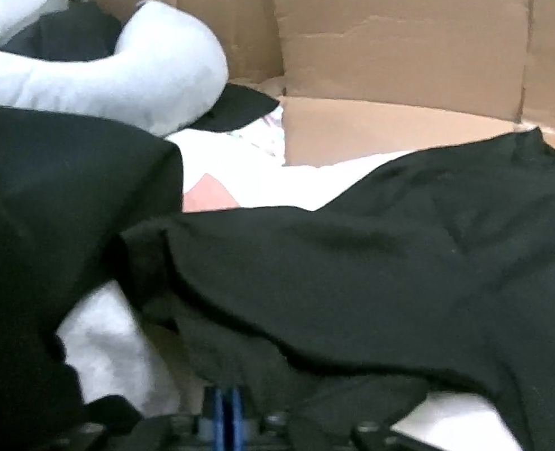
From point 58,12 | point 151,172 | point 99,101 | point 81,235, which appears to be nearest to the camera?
point 81,235

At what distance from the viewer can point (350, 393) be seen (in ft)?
0.682

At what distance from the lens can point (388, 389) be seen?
0.212m

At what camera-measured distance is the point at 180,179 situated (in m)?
0.236

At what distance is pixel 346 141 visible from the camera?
17.34 inches

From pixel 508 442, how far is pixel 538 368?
52 mm

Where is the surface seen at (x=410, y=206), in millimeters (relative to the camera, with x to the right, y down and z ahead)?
(101, -17, 305)

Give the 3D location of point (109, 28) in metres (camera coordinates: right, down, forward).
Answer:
(-0.154, -0.199, 0.351)

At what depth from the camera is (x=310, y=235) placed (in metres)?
0.271

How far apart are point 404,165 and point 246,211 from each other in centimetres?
15.2

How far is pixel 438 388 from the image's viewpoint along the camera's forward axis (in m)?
0.217

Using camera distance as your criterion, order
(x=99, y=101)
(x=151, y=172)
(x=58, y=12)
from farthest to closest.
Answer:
1. (x=58, y=12)
2. (x=99, y=101)
3. (x=151, y=172)

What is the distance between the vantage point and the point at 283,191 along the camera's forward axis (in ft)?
1.071

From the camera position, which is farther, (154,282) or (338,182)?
(338,182)

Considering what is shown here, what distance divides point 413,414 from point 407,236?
0.401ft

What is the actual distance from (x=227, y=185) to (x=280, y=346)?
0.132 meters

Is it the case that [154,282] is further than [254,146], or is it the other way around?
[254,146]

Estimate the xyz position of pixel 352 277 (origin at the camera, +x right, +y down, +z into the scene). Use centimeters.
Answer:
(4.7, 3.1, 25.7)

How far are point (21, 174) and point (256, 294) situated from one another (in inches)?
5.59

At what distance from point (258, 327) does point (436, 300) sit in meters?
0.118

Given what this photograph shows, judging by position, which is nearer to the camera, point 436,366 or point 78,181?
point 78,181

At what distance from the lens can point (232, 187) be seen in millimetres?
301

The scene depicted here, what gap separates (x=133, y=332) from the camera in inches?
7.88
